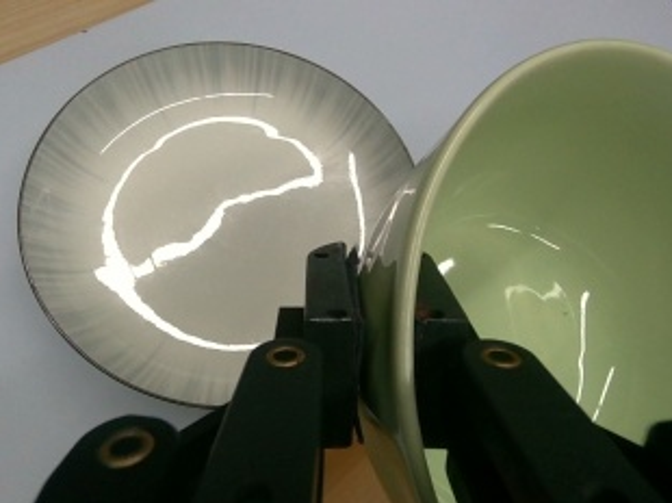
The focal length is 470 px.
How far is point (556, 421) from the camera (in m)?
0.057
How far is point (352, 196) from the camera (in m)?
0.250
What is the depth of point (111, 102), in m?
0.227
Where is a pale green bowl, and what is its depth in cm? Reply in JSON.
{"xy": [588, 200], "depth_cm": 15.9}
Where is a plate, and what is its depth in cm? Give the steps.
Pixel: (222, 161)
Edges: (68, 341), (314, 64)
Apparent span = √((314 - 68)² + (341 - 64)²) = 370 px
True span ≈ 18.0 cm
Depth = focal length · true span / apparent span = 470 · 18.0 / 370 = 22.9 cm
